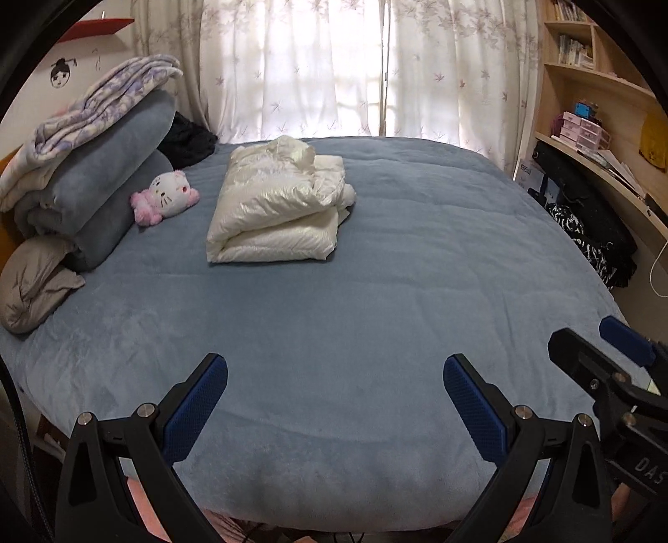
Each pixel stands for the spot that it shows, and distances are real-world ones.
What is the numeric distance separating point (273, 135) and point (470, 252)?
4.090 ft

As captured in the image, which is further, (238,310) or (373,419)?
(238,310)

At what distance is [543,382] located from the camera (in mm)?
298

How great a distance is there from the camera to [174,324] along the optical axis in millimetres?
394

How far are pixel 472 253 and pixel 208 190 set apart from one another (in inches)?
32.68

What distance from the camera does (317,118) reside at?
1.208 meters

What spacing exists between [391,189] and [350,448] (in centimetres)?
70.1

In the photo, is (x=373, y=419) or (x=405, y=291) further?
(x=405, y=291)

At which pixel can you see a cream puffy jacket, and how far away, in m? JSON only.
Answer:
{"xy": [280, 205], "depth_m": 0.446}

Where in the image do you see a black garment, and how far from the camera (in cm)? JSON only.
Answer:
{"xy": [188, 142], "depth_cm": 101.9}

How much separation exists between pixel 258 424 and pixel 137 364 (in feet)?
0.782

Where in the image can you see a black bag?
(593,217)

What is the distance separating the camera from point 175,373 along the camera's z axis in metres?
0.323

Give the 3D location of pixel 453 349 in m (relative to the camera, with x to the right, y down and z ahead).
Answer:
(0.188, 0.102, 0.365)

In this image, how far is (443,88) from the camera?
3.240ft

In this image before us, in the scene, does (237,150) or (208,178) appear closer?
(237,150)

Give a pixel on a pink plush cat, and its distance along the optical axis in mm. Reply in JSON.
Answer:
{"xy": [165, 199], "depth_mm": 637}

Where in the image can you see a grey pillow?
(34, 284)

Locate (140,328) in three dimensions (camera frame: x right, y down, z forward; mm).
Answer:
(-360, 83, 381)

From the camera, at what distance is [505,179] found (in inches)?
35.12

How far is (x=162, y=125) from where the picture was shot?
2.059 feet

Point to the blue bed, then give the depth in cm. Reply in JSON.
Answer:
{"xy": [376, 301], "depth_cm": 43.9}

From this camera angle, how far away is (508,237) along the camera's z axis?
58.3cm
